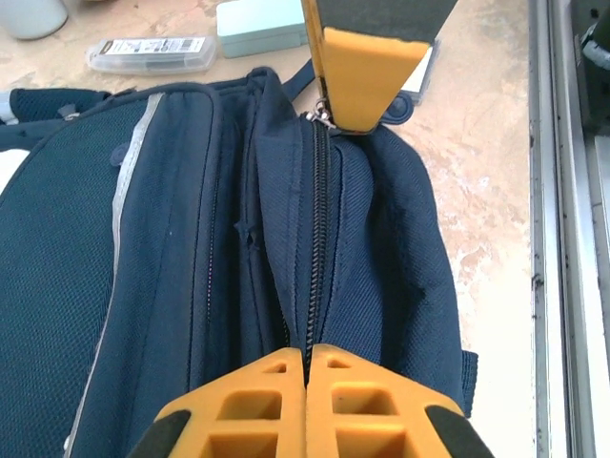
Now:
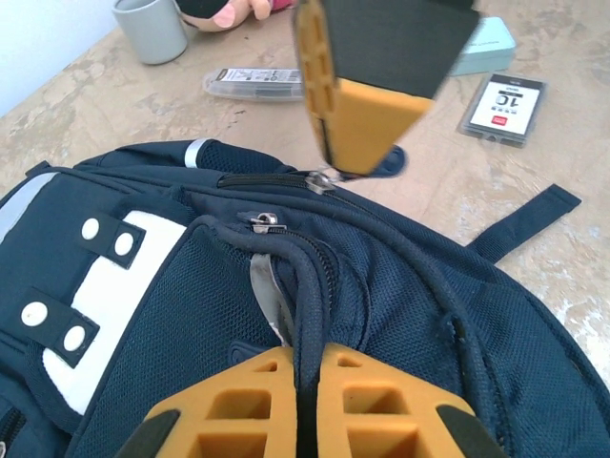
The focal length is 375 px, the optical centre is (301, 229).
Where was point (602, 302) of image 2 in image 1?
[492, 248]
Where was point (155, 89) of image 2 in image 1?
[32, 67]
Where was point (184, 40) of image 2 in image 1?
[63, 11]
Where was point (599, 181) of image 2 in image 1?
[487, 133]
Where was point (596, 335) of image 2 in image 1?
[486, 280]
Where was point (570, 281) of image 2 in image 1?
[464, 232]
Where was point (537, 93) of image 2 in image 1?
[430, 50]
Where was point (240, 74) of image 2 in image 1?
[127, 46]
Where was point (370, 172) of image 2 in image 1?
moved
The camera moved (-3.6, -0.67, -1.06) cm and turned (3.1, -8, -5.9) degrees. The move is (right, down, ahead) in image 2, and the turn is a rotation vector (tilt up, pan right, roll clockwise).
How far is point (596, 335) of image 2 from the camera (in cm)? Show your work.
Same point in image 1: (486, 280)
Lens distortion: small
Corrected for the turn = (486, 280) rotated by (-3.1, 8, 5.9) degrees = (551, 330)
Shift in x = 551 − 596 = -45 px
Pixels from centre = 551 − 301 = 250 px
Depth = (focal length × move right − pixels from centre × move ahead) / shift = (375 × (-3.6) − 250 × (-1.06)) / (-45) = (-1350 − (-265)) / (-45) = -1085 / (-45) = 24.1 cm
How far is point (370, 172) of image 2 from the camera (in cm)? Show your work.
Same point in image 1: it moved, so can't triangulate
Estimated depth ≈ 14.0 cm
